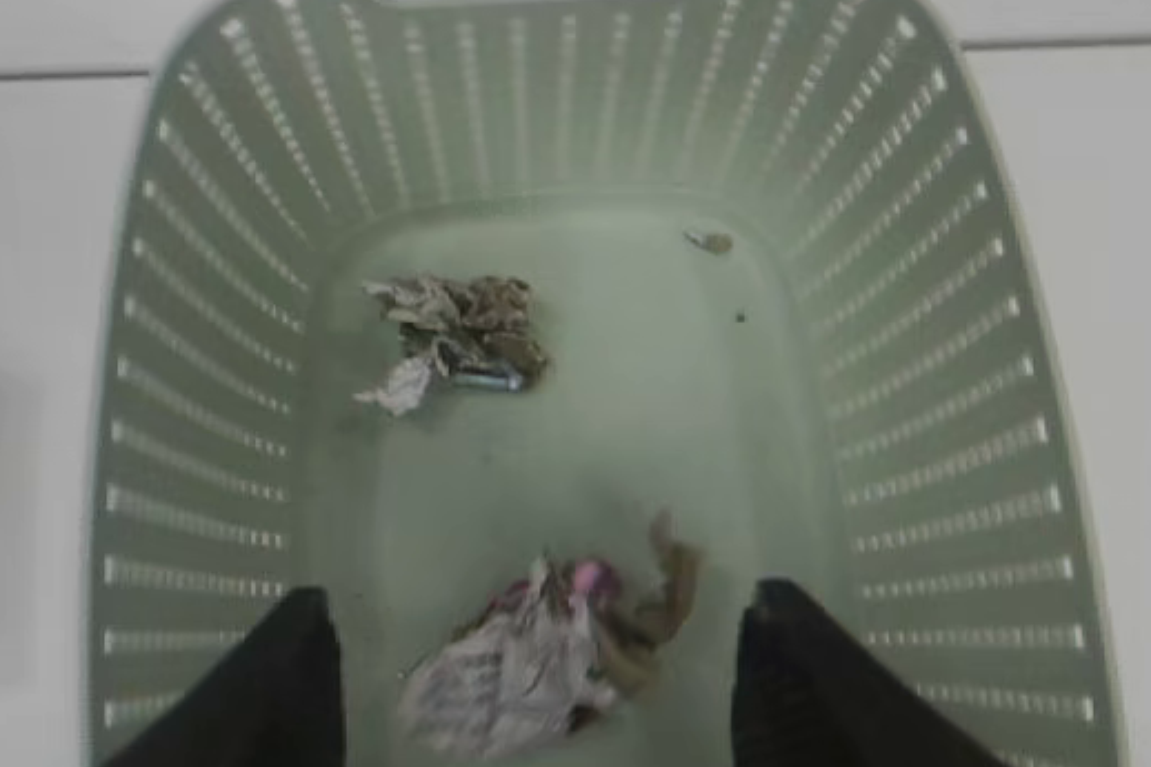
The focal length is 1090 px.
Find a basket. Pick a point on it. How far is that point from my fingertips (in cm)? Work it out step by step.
Where the fingertips would meet: at (533, 615), depth ≈ 12.1 cm
Basket: at (834, 390), depth ≈ 25.5 cm
Ahead = object depth - fingertip depth = 25.5 - 12.1 = 13.4 cm
Right of the fingertips ≈ 6.9 cm
Down from the fingertips ≈ -2.5 cm
Total distance = √(ahead² + right² + down²) = √(13.4² + 6.9² + (-2.5)²) = 15.3 cm
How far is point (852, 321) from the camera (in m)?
0.245
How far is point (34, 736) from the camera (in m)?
0.249
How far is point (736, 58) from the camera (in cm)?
23.1
